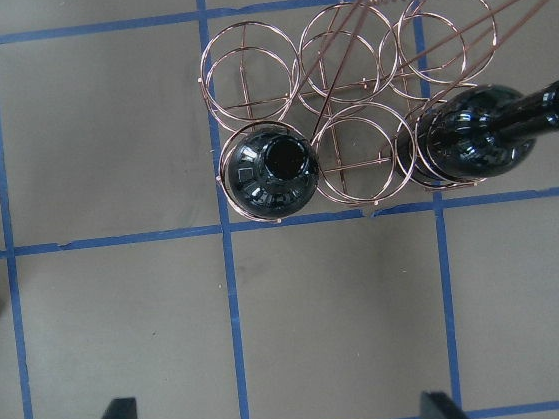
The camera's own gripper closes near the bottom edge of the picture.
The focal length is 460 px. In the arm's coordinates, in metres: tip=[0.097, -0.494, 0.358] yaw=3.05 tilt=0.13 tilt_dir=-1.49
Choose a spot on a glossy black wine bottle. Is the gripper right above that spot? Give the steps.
Glossy black wine bottle: at (482, 133)
Where the gripper would land: (261, 297)
Gap right in the image: about 0.162 m
Gap up in the image: about 0.136 m
Image right, in the arm's axes = (cos(yaw), sin(yaw)) = (cos(3.05), sin(3.05)) = (-0.996, 0.091)
Image up, in the arm's axes = (-sin(yaw), cos(yaw)) = (-0.091, -0.996)
Move = gap right * image right + gap up * image up = 0.162 * (-0.996, 0.091) + 0.136 * (-0.091, -0.996) = (-0.174, -0.121) m
New position = tip + move = (0.097, -0.494) + (-0.174, -0.121) = (-0.077, -0.615) m
Distance to move = sqrt((-0.174)^2 + (-0.121)^2) = 0.212 m
Lined up (within 0.02 m)? 0.212 >= 0.02, so no
